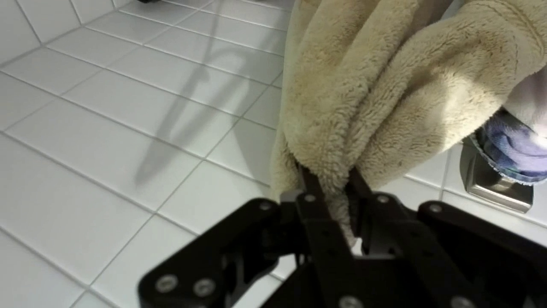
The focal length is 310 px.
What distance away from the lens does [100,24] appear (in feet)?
1.786

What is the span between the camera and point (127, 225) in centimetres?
28.8

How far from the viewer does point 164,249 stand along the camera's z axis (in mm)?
272

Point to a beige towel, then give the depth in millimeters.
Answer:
(341, 86), 151 millimeters

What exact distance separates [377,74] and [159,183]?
0.247m

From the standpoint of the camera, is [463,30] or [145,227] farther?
[145,227]

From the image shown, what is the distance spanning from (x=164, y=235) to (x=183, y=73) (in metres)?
0.250

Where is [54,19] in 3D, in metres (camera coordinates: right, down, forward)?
(-0.346, -0.213, 0.496)

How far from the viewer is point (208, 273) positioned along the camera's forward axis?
0.086 m

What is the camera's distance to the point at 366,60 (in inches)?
5.81

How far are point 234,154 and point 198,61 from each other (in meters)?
0.196

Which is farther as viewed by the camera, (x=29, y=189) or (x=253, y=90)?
(x=253, y=90)

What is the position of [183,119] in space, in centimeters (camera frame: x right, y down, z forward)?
(-11.0, -4.3, 38.3)

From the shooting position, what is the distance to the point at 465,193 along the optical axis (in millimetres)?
303

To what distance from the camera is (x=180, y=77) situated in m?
0.439

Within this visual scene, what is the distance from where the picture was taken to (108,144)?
35.8 centimetres

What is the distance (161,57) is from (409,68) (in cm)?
41.8

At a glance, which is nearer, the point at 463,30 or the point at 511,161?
the point at 463,30
